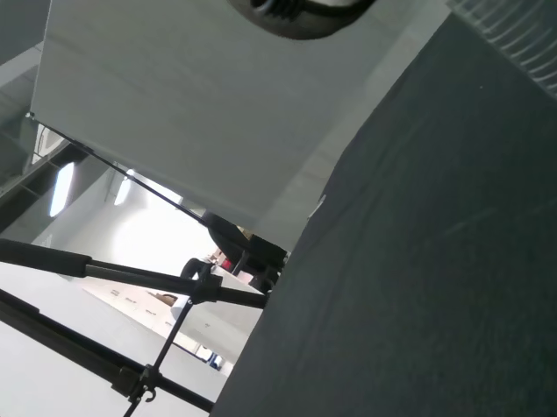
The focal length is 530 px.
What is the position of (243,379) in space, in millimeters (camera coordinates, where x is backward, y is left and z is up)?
(-493, 32, -157)

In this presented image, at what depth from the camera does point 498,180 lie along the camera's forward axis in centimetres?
23.4

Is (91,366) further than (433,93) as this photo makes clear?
Yes

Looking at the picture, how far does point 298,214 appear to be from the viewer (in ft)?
6.15

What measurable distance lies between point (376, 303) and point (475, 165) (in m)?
0.09

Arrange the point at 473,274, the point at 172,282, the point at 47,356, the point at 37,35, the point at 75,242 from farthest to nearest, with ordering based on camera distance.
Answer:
the point at 75,242
the point at 37,35
the point at 47,356
the point at 172,282
the point at 473,274

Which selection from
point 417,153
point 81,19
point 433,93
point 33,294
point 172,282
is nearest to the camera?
point 417,153

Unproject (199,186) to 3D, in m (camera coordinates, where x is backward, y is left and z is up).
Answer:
(-1.905, 0.281, 0.080)

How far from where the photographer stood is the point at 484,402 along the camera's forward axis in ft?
0.50

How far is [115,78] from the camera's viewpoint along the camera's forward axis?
161.9 cm

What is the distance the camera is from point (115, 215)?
7.34 meters

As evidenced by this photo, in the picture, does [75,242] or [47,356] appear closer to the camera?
[47,356]

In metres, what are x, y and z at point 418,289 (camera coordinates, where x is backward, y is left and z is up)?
(-0.242, -0.063, -0.037)

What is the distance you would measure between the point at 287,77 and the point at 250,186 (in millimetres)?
491

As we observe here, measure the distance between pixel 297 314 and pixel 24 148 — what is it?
6527mm

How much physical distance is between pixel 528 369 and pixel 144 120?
168.8 centimetres

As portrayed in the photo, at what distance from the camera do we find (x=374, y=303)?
286 mm

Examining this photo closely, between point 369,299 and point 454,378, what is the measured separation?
123 millimetres

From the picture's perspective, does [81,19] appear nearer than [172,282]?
No

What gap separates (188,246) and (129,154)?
5.48 meters

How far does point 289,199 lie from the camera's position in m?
1.83

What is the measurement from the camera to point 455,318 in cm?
19.5

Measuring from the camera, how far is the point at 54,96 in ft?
5.80
